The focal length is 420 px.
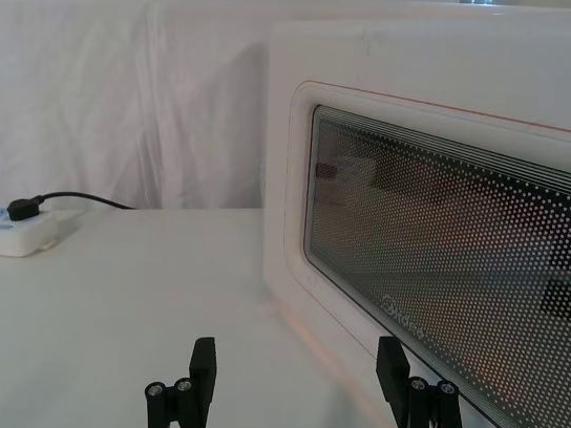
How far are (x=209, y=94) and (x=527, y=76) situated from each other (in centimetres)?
52.3

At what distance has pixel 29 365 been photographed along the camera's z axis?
309 millimetres

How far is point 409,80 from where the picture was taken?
21.0 cm

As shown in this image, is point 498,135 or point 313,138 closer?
point 498,135

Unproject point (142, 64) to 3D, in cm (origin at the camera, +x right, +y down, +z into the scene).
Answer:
(-20.9, -21.8, 59.4)

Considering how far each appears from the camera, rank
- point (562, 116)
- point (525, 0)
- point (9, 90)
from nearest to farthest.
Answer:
1. point (562, 116)
2. point (9, 90)
3. point (525, 0)

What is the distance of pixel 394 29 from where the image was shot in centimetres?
21.5

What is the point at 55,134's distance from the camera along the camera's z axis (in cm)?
61.2

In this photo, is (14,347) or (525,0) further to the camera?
(525,0)

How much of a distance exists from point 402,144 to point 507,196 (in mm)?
65

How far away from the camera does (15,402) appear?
0.912 ft

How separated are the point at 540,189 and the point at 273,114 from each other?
216 millimetres

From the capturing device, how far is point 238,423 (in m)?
0.273

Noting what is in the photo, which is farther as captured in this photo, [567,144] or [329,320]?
[329,320]

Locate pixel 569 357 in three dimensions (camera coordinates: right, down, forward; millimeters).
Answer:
(111, 56, 166)

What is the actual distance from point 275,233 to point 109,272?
0.197 metres

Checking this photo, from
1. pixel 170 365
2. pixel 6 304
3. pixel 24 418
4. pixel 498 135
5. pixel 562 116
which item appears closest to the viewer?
pixel 562 116

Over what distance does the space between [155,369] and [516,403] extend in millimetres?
240

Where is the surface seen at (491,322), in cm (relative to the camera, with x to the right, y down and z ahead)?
(9.5, 5.0, 19.4)

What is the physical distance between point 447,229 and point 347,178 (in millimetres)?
83

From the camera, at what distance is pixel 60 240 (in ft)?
1.639

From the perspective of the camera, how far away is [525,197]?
17.2 cm

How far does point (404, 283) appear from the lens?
24.2cm
